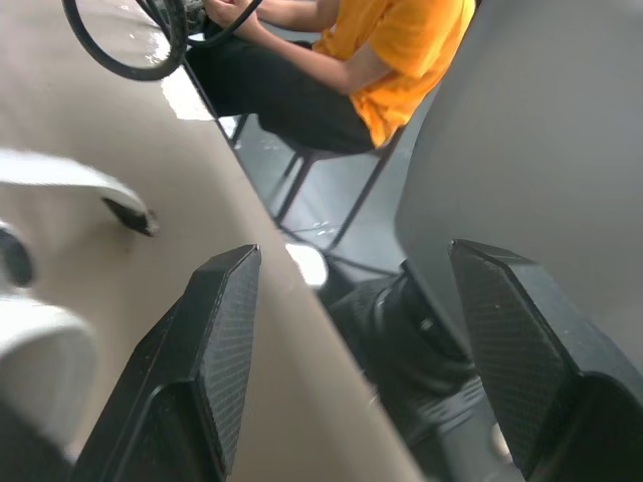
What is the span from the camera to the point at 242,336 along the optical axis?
83mm

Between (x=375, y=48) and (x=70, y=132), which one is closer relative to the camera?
(x=70, y=132)

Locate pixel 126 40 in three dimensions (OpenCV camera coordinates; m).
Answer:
(-0.135, -0.136, 0.268)

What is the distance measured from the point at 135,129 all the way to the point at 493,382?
0.210 meters

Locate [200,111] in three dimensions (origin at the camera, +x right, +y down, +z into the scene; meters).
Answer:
(-0.079, -0.082, 0.255)

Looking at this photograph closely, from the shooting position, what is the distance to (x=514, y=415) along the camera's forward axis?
0.073 m

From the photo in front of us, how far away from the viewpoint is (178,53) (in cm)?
14.3

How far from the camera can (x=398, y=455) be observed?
156mm

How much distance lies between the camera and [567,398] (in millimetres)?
60

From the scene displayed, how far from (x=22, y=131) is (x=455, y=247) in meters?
0.189

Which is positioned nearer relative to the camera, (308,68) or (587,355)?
(587,355)

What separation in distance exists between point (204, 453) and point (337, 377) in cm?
10.8

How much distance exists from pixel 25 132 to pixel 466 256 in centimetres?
19.2

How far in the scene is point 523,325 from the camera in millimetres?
69

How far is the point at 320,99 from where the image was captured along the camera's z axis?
3.039ft

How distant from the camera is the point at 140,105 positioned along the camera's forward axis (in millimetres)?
229

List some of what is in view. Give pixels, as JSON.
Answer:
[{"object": "orange shirt", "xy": [403, 50]}]
